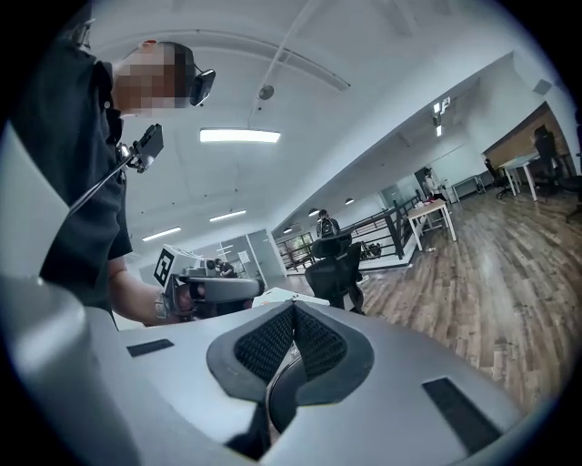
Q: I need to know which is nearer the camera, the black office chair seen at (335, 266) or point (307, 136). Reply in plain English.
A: Pretty sure it's the black office chair seen at (335, 266).
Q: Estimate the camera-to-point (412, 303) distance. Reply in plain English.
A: Close to 1.10 metres.
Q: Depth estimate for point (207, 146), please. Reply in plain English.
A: It's roughly 2.17 metres from the lens.
